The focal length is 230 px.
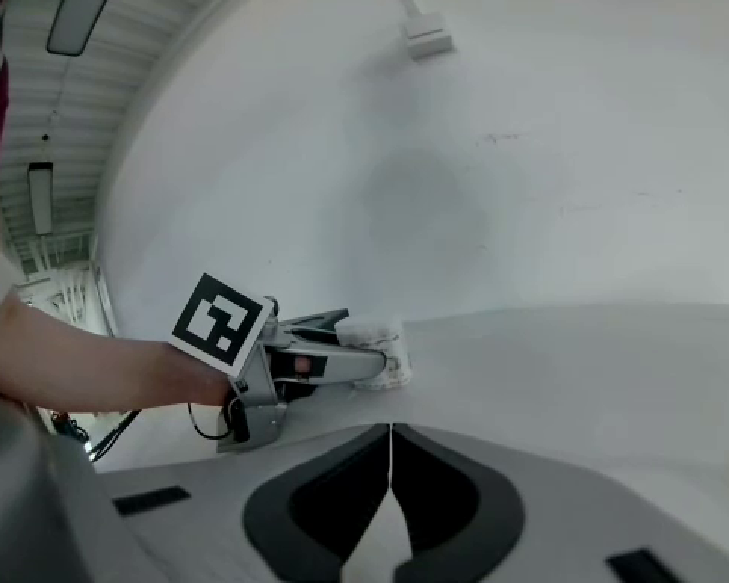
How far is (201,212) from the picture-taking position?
2.284 ft

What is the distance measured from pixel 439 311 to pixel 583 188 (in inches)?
14.29

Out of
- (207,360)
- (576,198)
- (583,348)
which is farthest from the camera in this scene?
(576,198)

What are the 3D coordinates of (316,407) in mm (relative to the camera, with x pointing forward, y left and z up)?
(252, 59, -138)

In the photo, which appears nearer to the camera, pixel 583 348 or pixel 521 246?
pixel 583 348

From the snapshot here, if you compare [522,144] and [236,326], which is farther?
[522,144]

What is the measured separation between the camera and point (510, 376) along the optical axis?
0.668 feet

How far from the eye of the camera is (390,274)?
46.8cm

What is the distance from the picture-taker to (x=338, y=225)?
1.622 ft

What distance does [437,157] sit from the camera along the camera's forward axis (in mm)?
381

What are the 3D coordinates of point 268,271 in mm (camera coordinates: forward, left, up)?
(609, 264, 58)

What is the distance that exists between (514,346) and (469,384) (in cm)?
10.2

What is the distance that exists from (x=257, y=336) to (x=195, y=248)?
2.710 feet

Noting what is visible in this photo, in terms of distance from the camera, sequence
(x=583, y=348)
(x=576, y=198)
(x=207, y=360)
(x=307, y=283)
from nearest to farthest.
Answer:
(x=207, y=360)
(x=583, y=348)
(x=576, y=198)
(x=307, y=283)

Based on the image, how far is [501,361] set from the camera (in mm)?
236

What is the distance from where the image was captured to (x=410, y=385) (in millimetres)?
244

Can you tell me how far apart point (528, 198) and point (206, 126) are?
97.3 cm

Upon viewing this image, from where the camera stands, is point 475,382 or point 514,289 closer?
point 475,382

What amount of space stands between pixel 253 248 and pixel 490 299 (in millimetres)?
613

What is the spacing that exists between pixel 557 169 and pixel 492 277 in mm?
232

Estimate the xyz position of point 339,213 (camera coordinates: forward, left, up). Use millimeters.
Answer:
(486, 55, 169)

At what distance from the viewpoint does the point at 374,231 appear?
463 millimetres

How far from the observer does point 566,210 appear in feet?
0.99
